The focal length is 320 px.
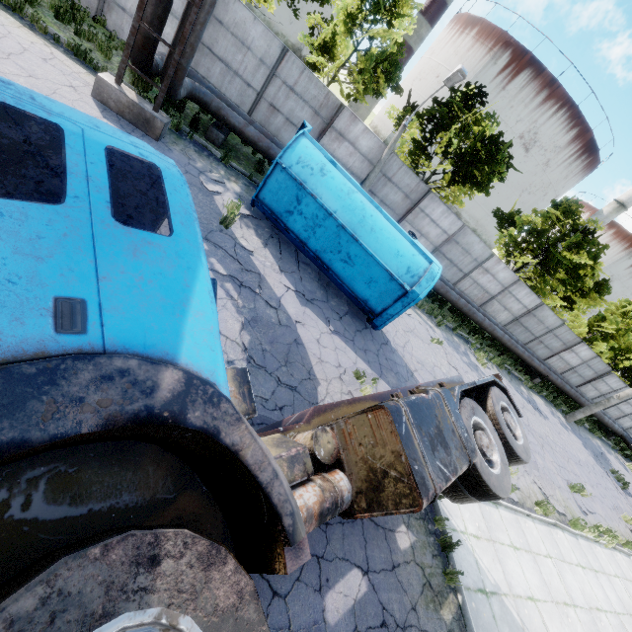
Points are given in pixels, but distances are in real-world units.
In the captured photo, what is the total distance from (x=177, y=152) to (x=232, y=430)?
10208 millimetres

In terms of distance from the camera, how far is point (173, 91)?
905 centimetres

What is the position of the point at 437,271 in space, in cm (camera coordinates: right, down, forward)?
(356, -131, 923)

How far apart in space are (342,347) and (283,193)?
4.67 metres

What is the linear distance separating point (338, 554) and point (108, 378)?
201 inches

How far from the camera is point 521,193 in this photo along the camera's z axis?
255 feet

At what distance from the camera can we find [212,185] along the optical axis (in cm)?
953

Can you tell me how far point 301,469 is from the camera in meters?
2.41

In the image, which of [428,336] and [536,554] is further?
[428,336]

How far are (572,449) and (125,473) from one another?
74.8 ft

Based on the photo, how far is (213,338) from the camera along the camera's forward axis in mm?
1878

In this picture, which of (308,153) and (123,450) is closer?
(123,450)

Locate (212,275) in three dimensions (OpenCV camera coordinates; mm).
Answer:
(-2299, -913, 7039)

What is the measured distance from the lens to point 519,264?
83.8 feet

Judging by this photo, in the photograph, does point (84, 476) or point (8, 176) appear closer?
point (84, 476)

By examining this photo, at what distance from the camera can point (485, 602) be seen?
6.25 m

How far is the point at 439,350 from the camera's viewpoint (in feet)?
44.5

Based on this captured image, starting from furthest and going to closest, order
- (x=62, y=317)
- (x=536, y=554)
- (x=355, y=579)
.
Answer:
(x=536, y=554), (x=355, y=579), (x=62, y=317)

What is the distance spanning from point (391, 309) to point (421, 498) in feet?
24.1

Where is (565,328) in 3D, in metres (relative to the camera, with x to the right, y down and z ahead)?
(17.38, 0.86, 22.03)

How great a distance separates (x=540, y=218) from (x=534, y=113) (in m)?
70.9

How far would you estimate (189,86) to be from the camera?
10023mm

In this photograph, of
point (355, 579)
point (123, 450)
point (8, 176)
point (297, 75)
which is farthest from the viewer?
point (297, 75)
